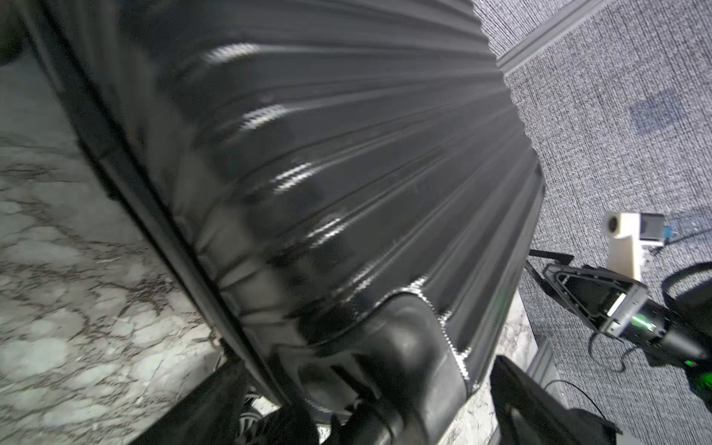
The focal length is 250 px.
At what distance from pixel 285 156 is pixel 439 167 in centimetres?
8.3

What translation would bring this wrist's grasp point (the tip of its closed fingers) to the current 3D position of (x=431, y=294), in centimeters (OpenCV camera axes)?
(3.0, -2.3, 1.0)

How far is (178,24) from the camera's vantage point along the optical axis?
73 mm

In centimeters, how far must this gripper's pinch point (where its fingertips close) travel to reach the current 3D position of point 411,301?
3.0

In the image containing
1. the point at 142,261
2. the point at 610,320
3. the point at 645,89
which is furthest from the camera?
the point at 645,89

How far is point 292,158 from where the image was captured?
81mm

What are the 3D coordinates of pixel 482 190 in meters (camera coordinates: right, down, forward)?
(0.075, -0.021, 0.154)

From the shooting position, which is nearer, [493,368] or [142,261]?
[493,368]

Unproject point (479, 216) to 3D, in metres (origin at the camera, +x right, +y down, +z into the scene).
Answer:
(0.068, -0.005, 0.143)

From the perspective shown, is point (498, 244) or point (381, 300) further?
point (498, 244)

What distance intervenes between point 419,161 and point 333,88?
0.051m

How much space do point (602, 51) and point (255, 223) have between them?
32.86 inches

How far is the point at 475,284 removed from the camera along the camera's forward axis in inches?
4.91

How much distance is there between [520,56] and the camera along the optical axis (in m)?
0.655

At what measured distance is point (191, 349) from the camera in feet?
0.715

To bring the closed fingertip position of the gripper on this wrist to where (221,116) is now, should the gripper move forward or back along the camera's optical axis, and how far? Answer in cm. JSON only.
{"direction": "back", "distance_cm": 2.0}

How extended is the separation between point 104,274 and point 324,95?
231mm

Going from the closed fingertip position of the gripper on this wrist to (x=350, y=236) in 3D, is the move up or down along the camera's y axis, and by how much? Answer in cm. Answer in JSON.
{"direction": "up", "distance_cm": 4.7}

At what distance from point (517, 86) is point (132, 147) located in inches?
33.47

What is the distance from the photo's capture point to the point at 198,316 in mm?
227

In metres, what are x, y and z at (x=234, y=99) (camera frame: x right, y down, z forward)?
(-0.039, -0.036, 0.076)

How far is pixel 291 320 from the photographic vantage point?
0.091 metres

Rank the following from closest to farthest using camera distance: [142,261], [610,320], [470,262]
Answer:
[470,262] < [142,261] < [610,320]

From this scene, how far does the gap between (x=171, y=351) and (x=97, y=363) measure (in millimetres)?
44

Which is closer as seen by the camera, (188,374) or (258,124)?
(258,124)

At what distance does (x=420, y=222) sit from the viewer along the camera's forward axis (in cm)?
11.1

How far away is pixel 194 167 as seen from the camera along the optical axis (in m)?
0.084
